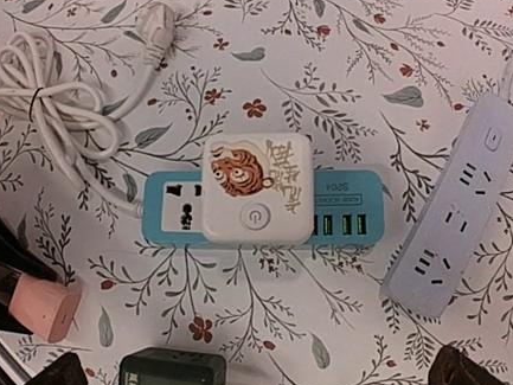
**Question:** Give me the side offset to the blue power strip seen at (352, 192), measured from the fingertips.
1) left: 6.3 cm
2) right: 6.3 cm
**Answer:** 2)

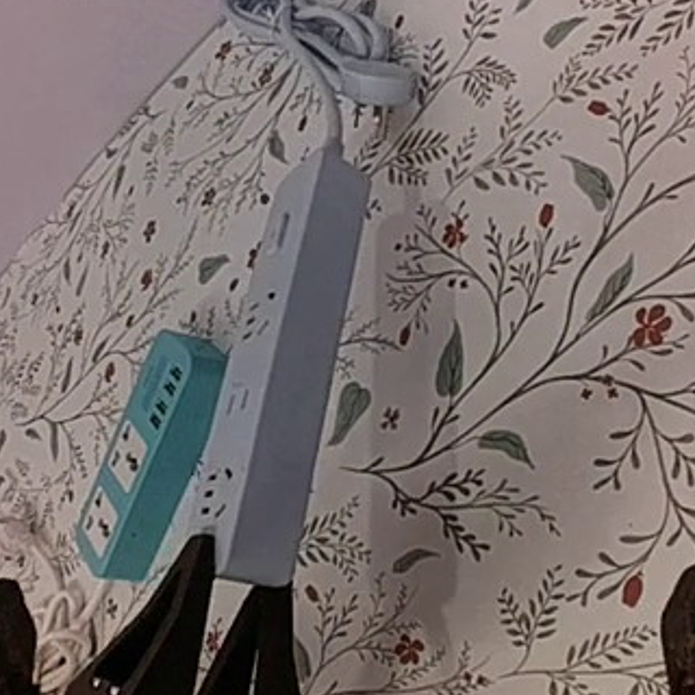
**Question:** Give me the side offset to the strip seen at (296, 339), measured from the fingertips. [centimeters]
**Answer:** left: 1.6 cm

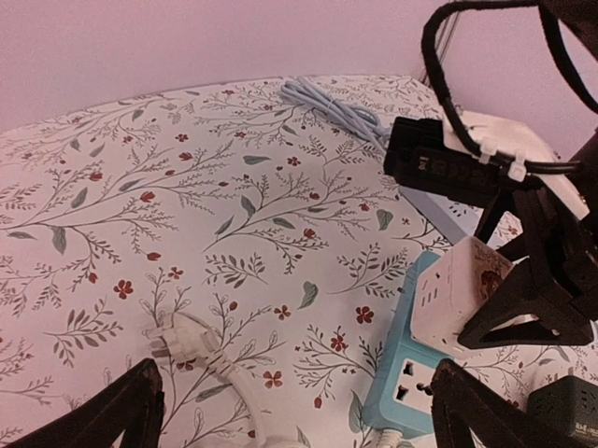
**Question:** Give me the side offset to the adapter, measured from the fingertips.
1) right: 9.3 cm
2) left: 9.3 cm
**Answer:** 1)

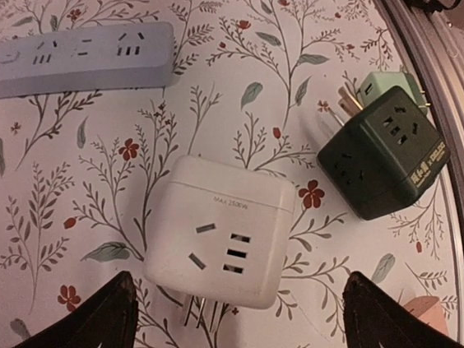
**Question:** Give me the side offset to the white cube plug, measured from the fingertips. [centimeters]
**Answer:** left: 0.7 cm

